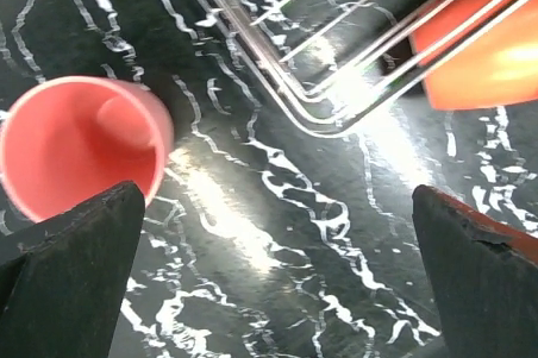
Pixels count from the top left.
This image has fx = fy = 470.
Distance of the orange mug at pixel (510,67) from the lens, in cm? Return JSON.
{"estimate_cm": 26.6}

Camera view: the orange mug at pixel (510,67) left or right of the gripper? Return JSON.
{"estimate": "right"}

